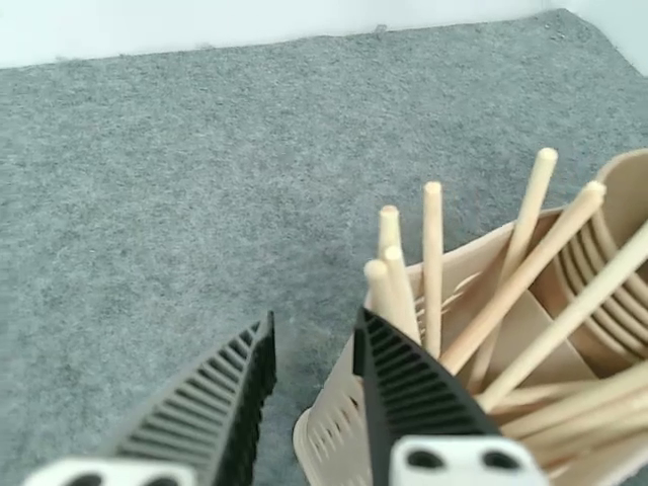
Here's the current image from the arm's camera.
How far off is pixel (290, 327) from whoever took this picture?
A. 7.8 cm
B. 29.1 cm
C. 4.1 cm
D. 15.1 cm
B
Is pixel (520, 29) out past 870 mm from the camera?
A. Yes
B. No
B
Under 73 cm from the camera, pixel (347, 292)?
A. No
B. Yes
B
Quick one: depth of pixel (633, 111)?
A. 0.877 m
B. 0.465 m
B
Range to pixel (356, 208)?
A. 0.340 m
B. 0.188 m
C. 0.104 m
A
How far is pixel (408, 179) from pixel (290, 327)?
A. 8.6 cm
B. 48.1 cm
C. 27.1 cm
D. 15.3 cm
D
